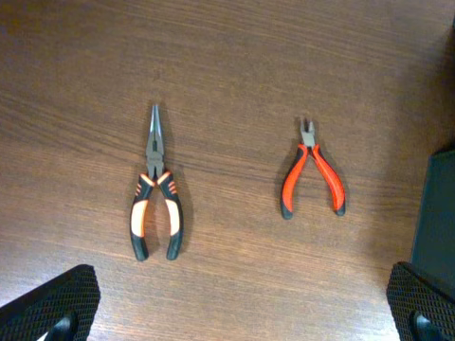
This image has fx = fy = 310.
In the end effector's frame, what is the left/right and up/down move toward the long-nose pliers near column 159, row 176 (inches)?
3.5 inches to the left, 3.0 inches down.
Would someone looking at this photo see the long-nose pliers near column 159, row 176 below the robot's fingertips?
No.
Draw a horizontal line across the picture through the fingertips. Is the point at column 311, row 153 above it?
Yes.
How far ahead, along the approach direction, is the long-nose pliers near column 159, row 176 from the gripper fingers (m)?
Approximately 0.216 metres.
